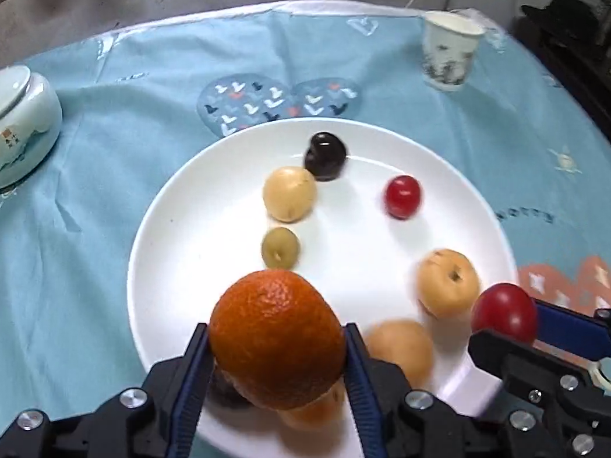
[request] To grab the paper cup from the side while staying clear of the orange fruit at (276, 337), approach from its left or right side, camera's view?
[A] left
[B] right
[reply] [B] right
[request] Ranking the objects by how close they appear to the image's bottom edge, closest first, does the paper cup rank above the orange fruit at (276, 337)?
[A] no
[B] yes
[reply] [A] no
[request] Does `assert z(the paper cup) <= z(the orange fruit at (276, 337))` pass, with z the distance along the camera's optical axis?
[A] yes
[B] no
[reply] [B] no
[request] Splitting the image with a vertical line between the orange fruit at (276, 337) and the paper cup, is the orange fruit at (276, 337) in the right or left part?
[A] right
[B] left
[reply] [B] left
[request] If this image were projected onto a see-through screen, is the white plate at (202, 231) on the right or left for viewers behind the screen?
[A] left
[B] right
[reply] [B] right
